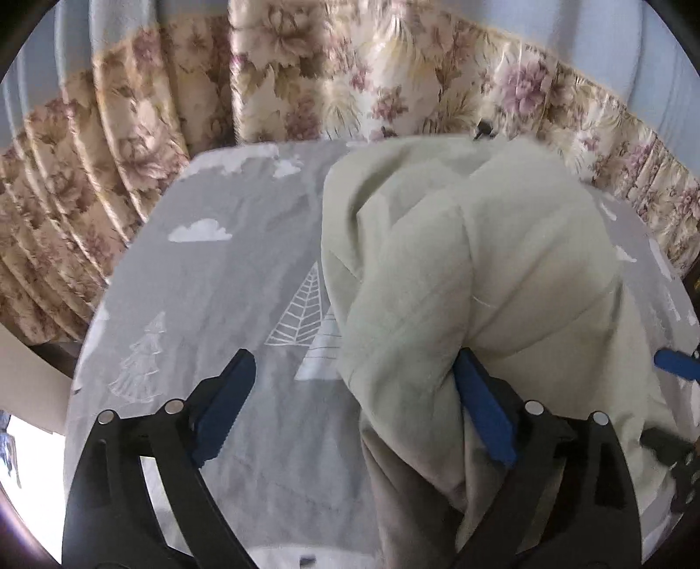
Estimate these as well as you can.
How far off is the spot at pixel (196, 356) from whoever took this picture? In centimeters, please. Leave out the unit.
16.3
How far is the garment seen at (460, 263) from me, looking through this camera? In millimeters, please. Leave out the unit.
90
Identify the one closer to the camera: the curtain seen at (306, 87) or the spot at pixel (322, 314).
spot at pixel (322, 314)
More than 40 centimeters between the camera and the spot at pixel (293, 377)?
no
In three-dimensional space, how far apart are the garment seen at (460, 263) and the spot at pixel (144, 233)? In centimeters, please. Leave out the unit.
31.9
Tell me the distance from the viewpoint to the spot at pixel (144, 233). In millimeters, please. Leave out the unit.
241
